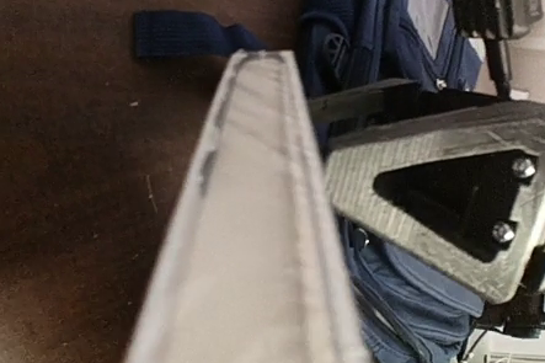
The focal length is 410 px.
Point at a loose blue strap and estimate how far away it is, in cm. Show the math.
Position in the image: (185, 35)
Opposite edges: (198, 12), (198, 57)
Apparent span = 57 − 12 = 45 px
Actual span ≈ 2.3 cm
Depth = focal length × actual span ÷ apparent span = 410 × 2.3 ÷ 45 = 21.0 cm
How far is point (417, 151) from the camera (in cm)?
10.8
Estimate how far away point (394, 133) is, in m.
0.110
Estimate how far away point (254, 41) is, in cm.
22.3
